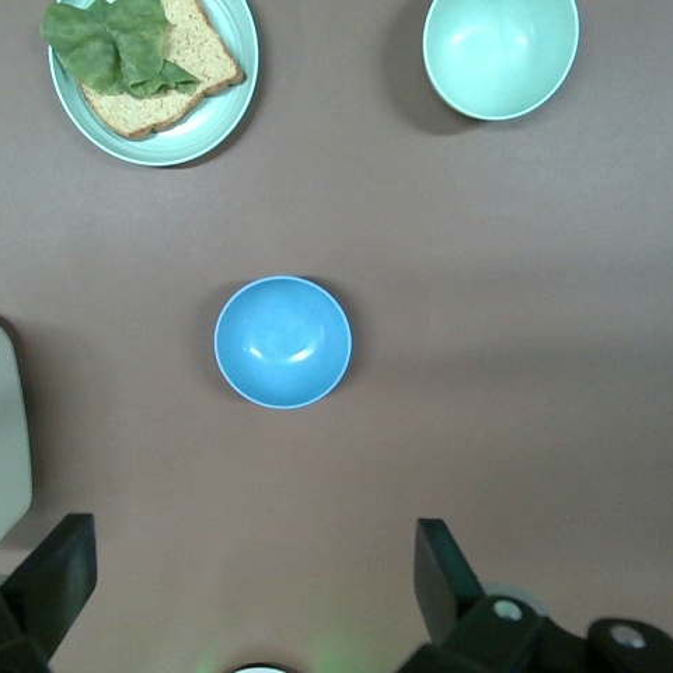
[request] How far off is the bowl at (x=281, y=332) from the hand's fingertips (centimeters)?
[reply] around 42.8 cm
